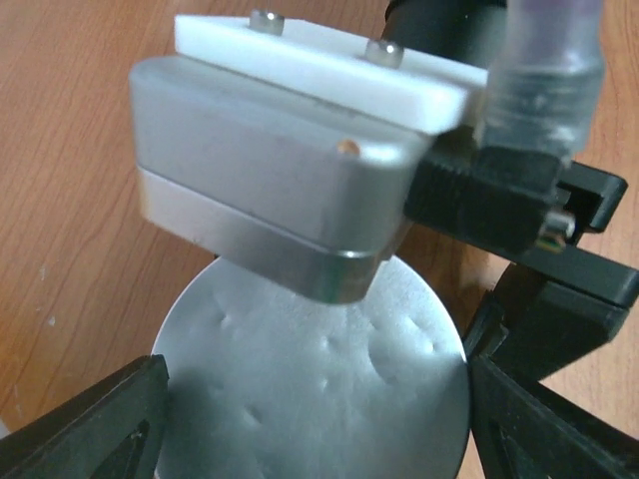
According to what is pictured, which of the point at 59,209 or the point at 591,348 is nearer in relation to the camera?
the point at 591,348

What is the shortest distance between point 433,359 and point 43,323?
0.564ft

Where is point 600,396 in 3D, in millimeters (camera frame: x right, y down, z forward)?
(111, 60, 150)

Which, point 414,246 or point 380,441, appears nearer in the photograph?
point 380,441

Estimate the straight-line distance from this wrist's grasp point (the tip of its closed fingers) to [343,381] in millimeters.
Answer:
6

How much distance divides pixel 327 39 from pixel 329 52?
0.011 m

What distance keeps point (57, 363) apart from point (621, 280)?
204 mm

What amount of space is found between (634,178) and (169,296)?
0.722 feet

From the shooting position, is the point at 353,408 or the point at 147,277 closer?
the point at 353,408

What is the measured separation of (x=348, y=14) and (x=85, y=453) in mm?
235

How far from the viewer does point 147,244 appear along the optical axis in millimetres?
184

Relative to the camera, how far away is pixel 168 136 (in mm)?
52

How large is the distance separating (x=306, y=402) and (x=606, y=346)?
13.5 centimetres

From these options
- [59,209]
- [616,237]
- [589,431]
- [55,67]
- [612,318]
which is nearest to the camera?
[589,431]

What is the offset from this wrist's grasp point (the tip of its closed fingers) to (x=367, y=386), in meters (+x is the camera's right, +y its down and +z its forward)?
(0.012, 0.001, 0.000)

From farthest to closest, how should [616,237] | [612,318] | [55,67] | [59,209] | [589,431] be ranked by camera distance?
[55,67], [59,209], [616,237], [612,318], [589,431]

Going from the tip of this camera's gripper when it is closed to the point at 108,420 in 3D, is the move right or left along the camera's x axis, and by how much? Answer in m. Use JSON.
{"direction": "left", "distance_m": 0.039}

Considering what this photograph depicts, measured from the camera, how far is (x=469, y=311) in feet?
0.538

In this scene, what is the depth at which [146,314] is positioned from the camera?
6.83 inches

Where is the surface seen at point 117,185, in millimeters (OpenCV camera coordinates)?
(-100, -28, 196)

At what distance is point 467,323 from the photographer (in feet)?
0.533

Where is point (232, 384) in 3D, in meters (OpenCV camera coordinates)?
(-0.021, 0.036, 0.097)

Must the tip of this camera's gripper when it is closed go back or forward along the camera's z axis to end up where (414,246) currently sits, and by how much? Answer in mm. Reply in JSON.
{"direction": "forward", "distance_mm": 80}

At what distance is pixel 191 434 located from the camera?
0.308 ft

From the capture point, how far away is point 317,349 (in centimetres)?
9.9

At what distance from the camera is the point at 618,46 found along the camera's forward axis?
202 mm

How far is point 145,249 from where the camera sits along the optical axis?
0.183 meters
